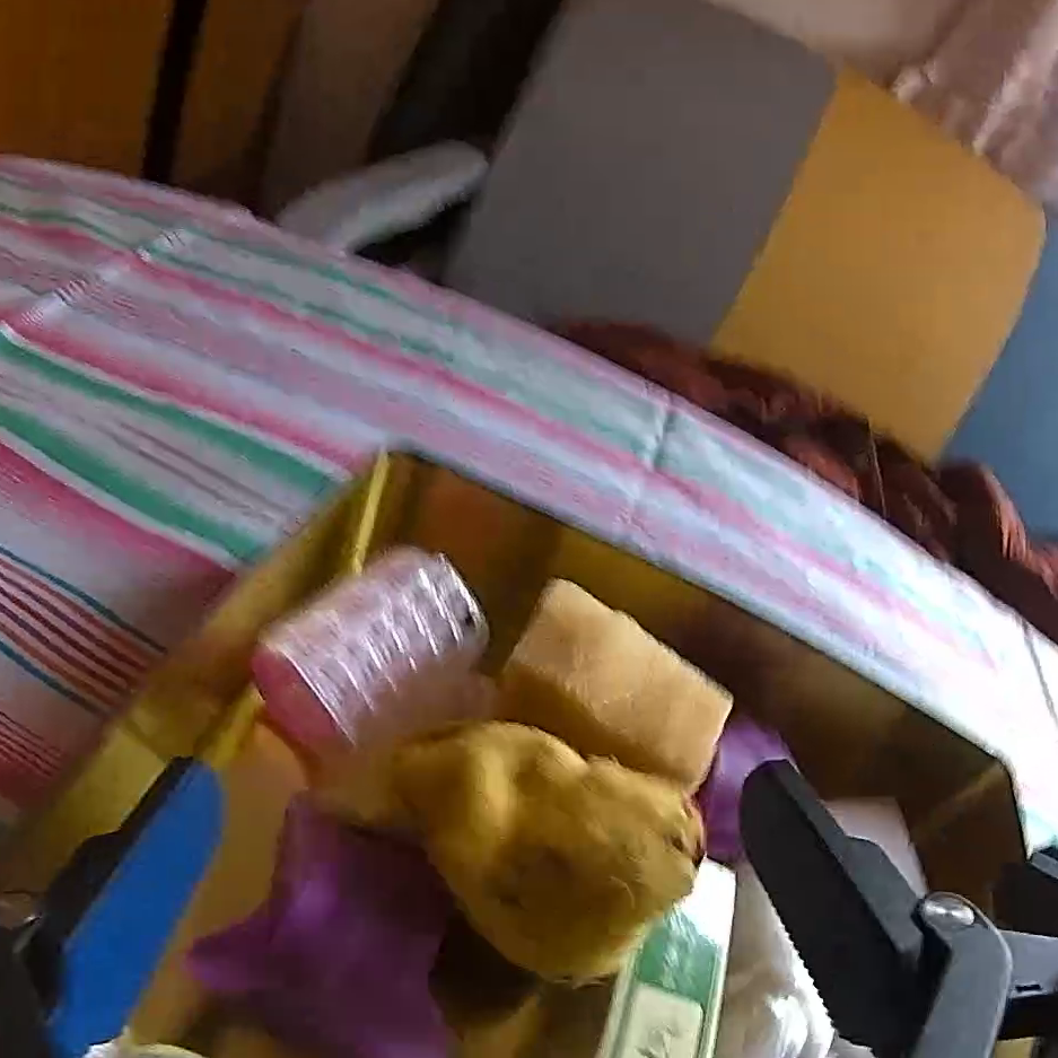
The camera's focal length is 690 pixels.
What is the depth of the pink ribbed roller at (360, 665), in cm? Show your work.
Actual span ~ 7.0 cm
Edge pixels: (269, 721), (474, 597)
Span in the image = sqrt((474 - 269)**2 + (721 - 597)**2) = 240 px
Depth = focal length * actual span / span in the image = 690 * 7.0 / 240 = 20.1 cm
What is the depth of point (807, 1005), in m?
0.137
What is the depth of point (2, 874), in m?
0.098
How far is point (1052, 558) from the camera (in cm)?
69.3
